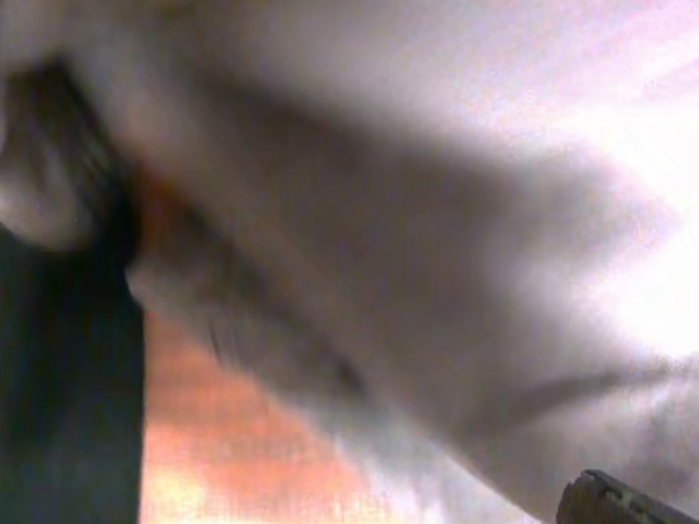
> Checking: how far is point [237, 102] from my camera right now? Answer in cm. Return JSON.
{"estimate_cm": 17.4}
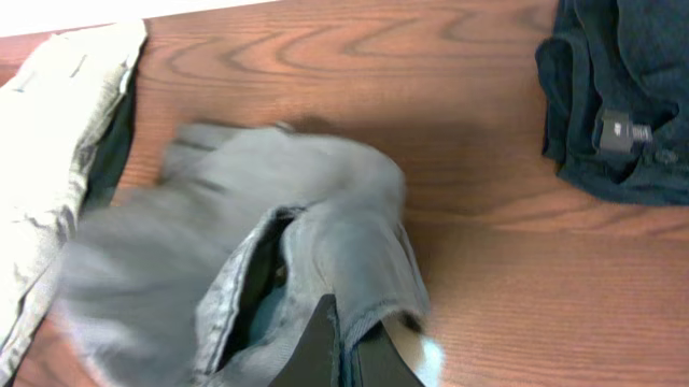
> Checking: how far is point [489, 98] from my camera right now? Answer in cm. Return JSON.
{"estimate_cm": 42.0}
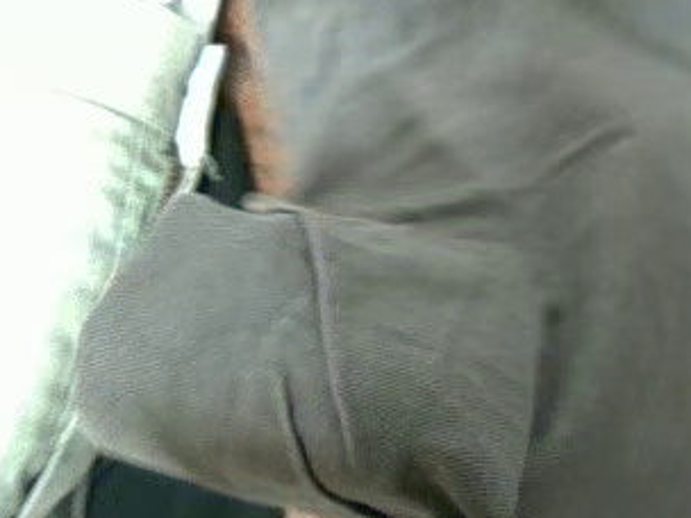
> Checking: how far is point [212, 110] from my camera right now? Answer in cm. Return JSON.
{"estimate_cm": 25.0}
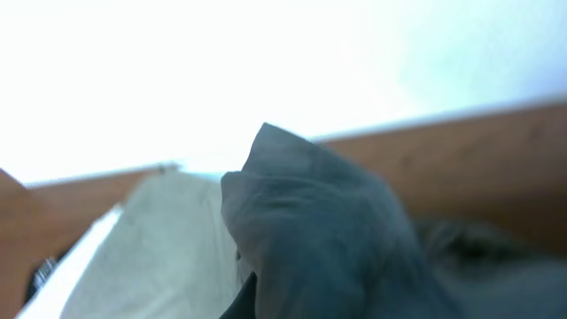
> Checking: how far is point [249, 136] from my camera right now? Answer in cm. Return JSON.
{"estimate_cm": 58.5}
